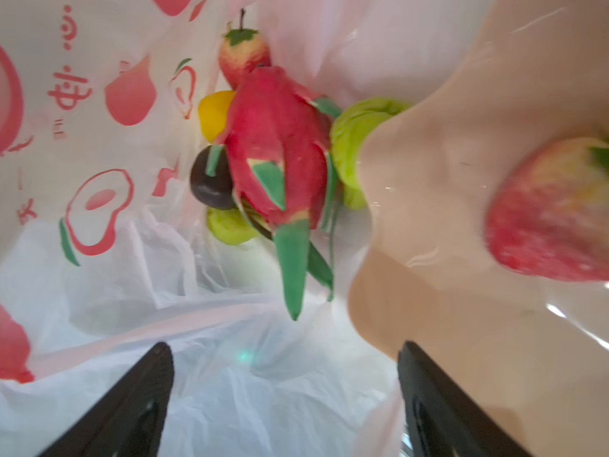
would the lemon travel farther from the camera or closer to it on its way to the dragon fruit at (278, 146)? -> Closer.
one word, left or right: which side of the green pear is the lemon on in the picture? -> Left.
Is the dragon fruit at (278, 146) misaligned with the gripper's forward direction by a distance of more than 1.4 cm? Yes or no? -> Yes.
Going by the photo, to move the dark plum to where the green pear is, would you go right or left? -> Right.
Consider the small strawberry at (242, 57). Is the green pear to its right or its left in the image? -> Right.
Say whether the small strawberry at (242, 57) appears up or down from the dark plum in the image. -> Up.
